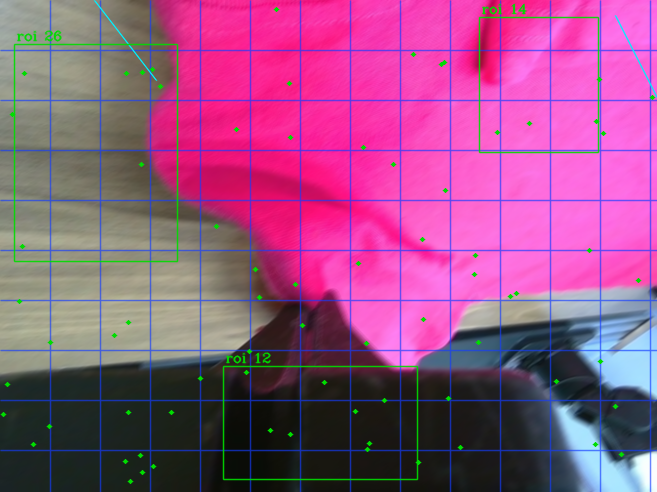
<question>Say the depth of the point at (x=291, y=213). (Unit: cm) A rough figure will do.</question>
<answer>about 14 centimeters</answer>
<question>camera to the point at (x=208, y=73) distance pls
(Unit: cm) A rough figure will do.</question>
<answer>about 10 centimeters</answer>
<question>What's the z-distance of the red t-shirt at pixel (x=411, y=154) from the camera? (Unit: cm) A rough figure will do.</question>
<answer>about 17 centimeters</answer>
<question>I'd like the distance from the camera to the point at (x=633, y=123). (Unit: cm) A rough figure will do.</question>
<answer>about 21 centimeters</answer>
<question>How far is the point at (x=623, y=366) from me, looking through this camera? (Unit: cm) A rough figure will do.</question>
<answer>about 73 centimeters</answer>
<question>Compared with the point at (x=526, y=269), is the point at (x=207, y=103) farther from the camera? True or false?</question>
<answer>false</answer>
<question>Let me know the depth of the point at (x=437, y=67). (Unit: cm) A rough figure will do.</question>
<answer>about 14 centimeters</answer>
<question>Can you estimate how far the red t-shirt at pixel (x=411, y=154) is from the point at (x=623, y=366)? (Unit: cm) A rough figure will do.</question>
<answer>about 79 centimeters</answer>
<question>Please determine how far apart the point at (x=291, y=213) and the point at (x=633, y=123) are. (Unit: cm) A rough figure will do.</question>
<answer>about 19 centimeters</answer>
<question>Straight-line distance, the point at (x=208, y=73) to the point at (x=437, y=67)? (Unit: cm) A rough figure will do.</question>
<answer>about 8 centimeters</answer>
